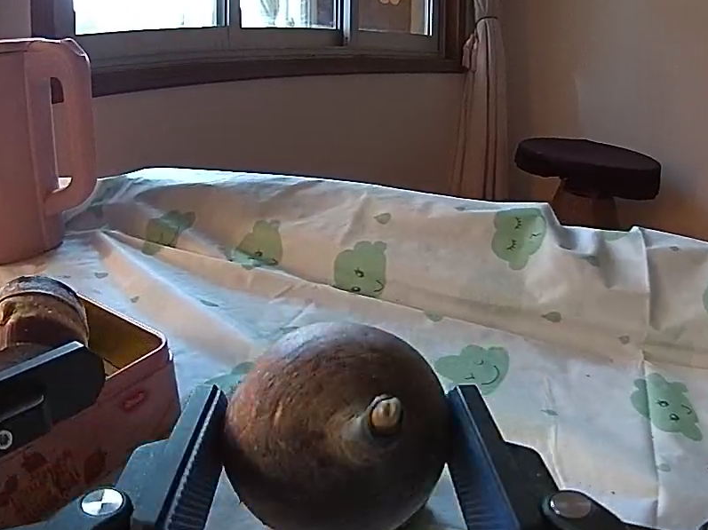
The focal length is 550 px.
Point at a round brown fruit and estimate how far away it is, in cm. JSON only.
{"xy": [337, 435], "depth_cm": 9.3}
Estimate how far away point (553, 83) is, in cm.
231.0
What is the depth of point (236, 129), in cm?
152.9
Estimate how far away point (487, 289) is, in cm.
38.1
